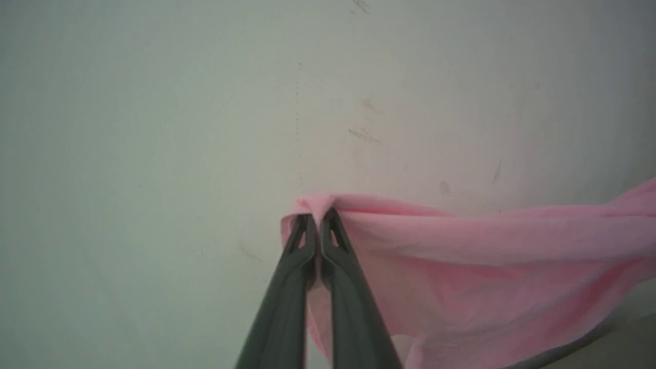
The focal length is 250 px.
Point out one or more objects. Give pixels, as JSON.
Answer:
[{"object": "pale wall", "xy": [154, 103]}, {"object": "garment", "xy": [487, 246]}]

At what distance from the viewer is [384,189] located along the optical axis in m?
0.227

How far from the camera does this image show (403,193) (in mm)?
230
